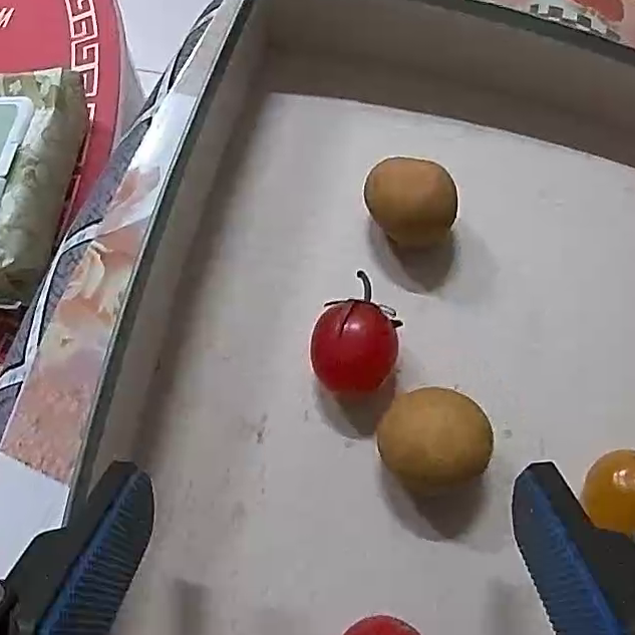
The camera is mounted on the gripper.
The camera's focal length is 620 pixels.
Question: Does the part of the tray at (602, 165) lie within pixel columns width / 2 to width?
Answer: yes

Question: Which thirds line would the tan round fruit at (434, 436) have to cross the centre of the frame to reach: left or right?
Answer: left

